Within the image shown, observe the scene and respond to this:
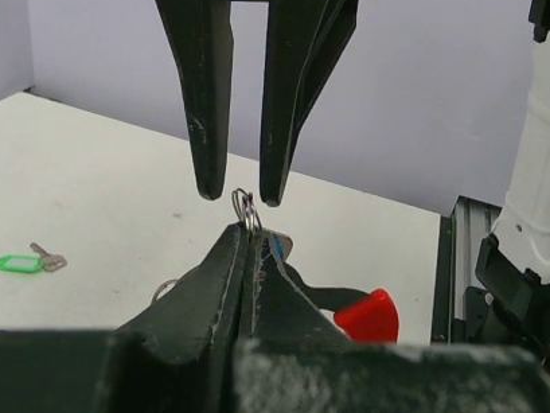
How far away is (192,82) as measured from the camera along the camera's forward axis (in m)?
0.146

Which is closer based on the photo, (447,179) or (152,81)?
(447,179)

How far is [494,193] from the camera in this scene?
770 mm

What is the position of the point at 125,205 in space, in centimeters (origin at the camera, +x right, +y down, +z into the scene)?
(-18.6, -0.2, 65.7)

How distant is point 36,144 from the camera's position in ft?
2.427

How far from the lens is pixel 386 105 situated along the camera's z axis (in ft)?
2.458

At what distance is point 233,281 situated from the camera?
103mm

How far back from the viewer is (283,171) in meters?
0.157

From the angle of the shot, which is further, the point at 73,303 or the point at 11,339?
the point at 73,303

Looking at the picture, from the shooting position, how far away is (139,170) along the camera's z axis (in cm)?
72.6

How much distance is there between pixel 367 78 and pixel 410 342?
0.371 meters

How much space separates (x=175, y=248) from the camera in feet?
1.990

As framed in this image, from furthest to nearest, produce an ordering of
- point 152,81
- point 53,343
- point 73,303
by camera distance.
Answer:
point 152,81, point 73,303, point 53,343

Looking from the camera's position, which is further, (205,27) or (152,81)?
(152,81)

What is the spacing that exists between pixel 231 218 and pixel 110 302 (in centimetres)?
19.8

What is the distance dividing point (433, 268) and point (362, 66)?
290 millimetres

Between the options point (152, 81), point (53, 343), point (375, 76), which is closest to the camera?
point (53, 343)

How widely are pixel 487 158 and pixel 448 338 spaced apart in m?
0.302

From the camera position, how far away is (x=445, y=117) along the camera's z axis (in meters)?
0.734

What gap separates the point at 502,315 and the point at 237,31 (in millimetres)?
513

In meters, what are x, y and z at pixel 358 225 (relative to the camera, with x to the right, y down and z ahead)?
(0.109, 0.024, 0.699)

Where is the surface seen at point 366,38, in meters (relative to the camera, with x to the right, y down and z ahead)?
(0.124, -0.229, 0.709)

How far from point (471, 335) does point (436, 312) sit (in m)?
0.050
